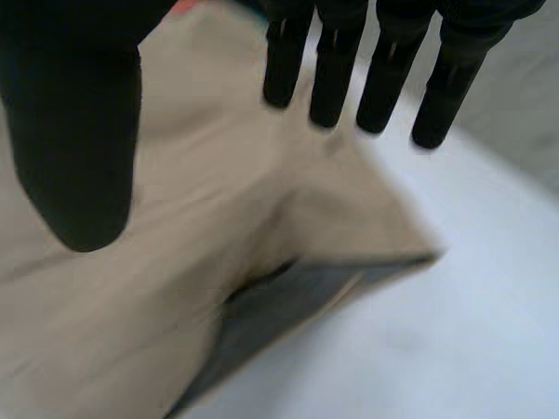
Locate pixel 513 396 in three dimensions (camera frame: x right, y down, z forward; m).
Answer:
(0.185, 0.148, 0.287)

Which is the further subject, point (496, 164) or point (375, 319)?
point (496, 164)

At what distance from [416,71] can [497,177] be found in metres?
0.258

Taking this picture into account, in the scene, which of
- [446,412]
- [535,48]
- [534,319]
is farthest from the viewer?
[535,48]

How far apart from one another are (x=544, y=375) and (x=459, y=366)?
9.2 centimetres

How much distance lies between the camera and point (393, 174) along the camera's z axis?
48.0cm

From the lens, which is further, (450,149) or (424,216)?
(450,149)

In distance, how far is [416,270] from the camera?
35.4 centimetres

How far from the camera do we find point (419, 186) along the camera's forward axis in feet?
1.586

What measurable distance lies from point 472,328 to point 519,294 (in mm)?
101

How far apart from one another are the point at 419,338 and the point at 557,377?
140 millimetres

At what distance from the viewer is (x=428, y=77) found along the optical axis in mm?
693

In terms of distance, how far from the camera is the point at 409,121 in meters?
0.634

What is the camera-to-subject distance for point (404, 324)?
0.299 meters

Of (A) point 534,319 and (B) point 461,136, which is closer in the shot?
(A) point 534,319

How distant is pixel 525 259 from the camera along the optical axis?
0.437 m

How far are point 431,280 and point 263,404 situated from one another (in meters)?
0.211

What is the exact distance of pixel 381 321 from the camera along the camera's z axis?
0.293 metres

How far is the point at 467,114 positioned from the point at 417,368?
21.48 inches

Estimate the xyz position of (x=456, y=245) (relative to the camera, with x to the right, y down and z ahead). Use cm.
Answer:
(19.9, 4.1, 41.2)

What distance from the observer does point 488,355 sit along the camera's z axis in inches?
12.07

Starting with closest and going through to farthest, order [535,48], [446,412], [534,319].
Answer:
1. [446,412]
2. [534,319]
3. [535,48]

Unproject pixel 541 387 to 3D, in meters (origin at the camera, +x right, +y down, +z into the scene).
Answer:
(0.219, 0.150, 0.303)
